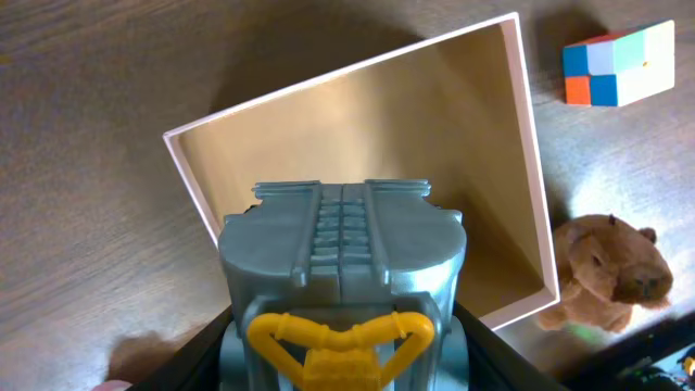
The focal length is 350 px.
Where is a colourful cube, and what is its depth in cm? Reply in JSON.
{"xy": [619, 65], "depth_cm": 25.9}
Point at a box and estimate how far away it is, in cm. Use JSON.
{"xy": [416, 114], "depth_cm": 28.8}
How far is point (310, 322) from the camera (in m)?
0.06
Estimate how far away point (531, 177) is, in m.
0.21
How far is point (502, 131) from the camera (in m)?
0.23
